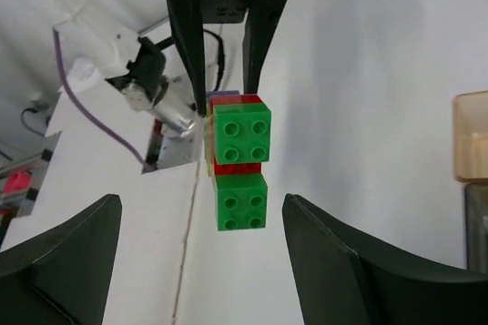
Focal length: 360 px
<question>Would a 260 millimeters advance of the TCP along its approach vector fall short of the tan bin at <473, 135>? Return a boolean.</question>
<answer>False</answer>
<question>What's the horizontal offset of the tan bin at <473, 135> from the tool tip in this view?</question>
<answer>Right by 259 millimeters.</answer>
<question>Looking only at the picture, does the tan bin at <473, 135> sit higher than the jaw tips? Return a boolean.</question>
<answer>True.</answer>
